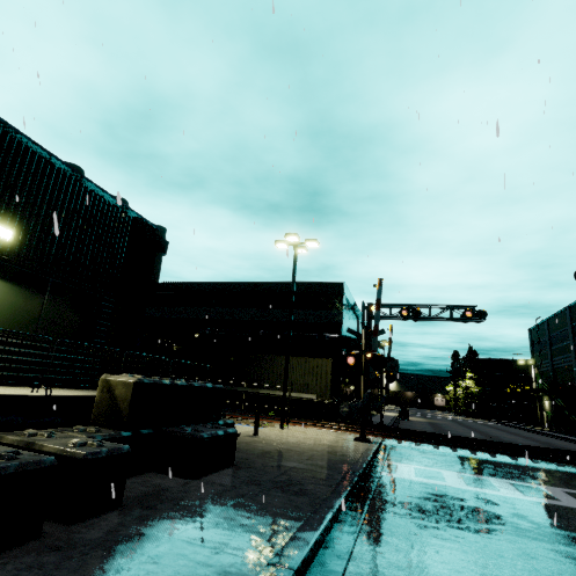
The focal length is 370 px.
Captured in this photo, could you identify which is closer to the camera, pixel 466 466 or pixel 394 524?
pixel 394 524

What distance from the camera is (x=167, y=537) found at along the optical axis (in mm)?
4605

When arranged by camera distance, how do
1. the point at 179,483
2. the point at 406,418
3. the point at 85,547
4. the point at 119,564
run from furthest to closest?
the point at 406,418 > the point at 179,483 > the point at 85,547 > the point at 119,564

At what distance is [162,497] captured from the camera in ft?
19.9

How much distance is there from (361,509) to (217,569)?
4.27m

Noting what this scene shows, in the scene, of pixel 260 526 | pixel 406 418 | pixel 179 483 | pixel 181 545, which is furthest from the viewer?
pixel 406 418

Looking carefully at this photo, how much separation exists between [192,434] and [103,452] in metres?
2.70

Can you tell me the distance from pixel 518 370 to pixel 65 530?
88433mm

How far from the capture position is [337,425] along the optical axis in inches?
862

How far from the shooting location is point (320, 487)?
7935 mm

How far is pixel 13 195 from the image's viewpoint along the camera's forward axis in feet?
24.3

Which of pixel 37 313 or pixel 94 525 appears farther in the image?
pixel 37 313

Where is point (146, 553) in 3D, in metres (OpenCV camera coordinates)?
(-1.60, 2.98, 4.12)

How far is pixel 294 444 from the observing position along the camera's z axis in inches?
539

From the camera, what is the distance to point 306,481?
8.30 metres

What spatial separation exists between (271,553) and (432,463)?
12.2m

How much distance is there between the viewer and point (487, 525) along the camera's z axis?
758cm

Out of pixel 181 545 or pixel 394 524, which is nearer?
pixel 181 545

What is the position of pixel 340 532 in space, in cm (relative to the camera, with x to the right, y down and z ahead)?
(80, 391, 604)

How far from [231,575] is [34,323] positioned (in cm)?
692

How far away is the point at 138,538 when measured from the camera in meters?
4.47

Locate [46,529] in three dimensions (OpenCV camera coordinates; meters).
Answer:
(-2.95, 2.95, 4.40)

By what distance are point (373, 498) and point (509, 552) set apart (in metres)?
2.85
